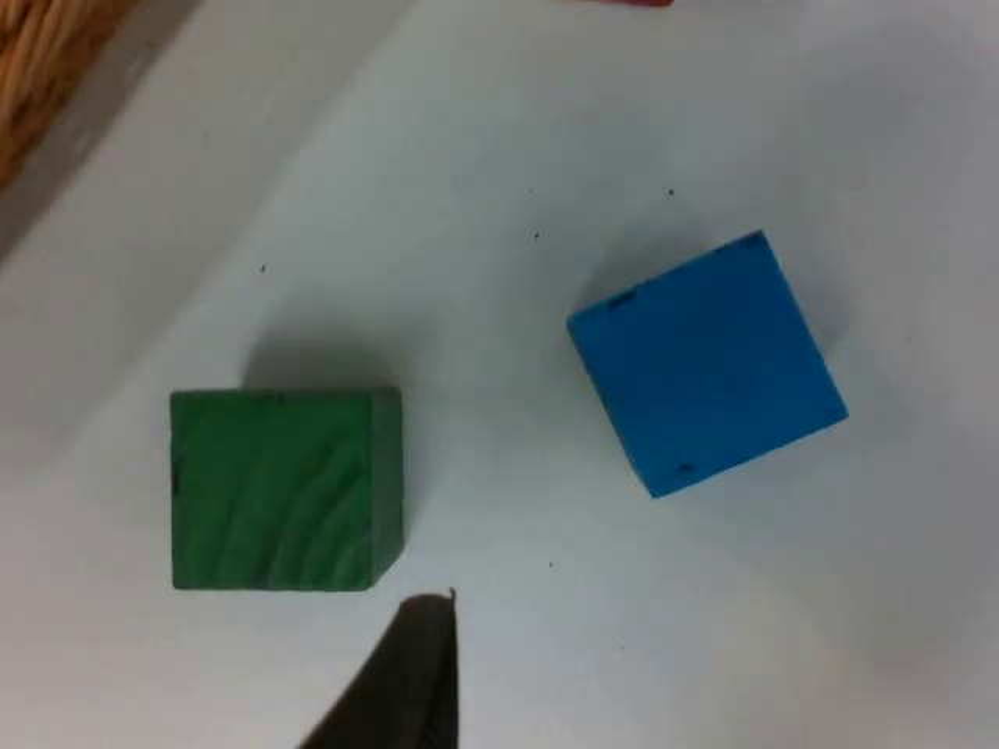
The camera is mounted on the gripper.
How wide is the blue cube at (703, 358), for grasping purposes? No need to be exact.
2 inches.
More than 4 inches wide: is that true of the green cube at (286, 476)?
No.
